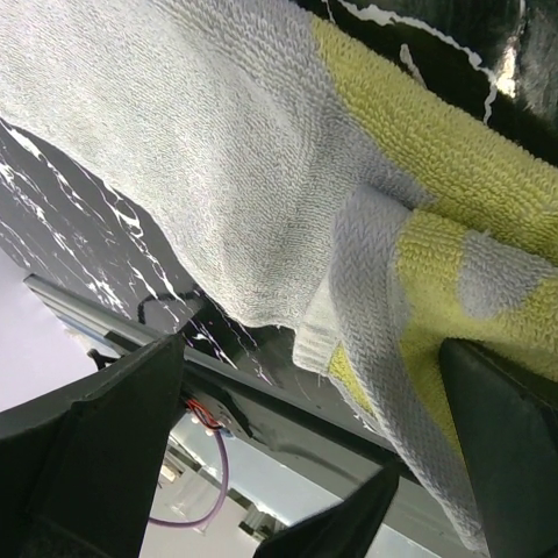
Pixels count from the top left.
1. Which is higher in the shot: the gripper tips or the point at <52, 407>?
the gripper tips
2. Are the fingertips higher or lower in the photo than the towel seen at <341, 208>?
lower
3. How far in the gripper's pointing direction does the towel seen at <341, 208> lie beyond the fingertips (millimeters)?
12 millimeters
